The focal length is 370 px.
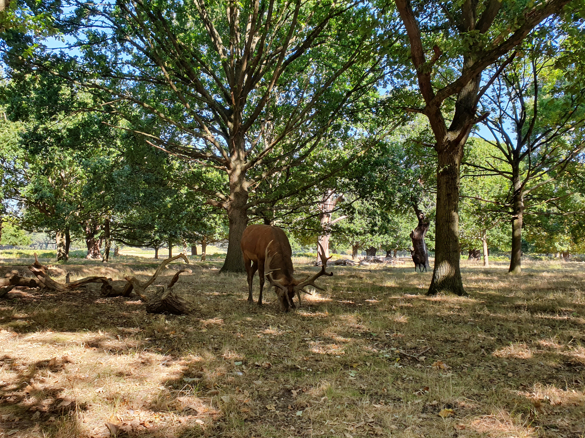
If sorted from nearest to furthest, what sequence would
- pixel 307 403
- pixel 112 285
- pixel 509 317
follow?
pixel 307 403 < pixel 509 317 < pixel 112 285

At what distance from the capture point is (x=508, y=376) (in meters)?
4.82

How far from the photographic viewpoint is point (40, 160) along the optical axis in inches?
975

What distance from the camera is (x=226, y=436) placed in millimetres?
3424

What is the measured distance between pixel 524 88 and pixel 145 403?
20.9 meters

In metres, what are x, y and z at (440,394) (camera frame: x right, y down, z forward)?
(1.69, 2.00, 4.30)

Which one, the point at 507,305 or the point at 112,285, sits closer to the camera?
the point at 507,305

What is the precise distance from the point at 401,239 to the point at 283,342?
136 ft

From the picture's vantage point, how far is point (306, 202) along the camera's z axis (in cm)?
1894

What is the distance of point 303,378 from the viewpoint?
15.7 ft

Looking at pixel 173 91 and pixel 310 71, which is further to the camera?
pixel 310 71

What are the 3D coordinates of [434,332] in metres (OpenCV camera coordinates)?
(2.58, 2.07, 6.84)

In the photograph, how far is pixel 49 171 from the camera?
2165 cm

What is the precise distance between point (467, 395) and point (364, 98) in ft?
48.6

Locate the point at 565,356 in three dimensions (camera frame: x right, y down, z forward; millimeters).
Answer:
(3878, 1960, 5417)

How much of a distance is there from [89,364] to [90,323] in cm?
223

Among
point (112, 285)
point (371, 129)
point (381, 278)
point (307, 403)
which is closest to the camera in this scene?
point (307, 403)

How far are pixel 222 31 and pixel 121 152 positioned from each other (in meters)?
7.84

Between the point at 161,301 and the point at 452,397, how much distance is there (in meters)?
5.71

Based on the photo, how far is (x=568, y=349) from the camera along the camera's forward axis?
567 cm

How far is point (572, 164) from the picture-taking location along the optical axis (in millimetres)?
18006

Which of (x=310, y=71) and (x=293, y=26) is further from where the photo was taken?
(x=310, y=71)

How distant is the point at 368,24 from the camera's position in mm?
9535
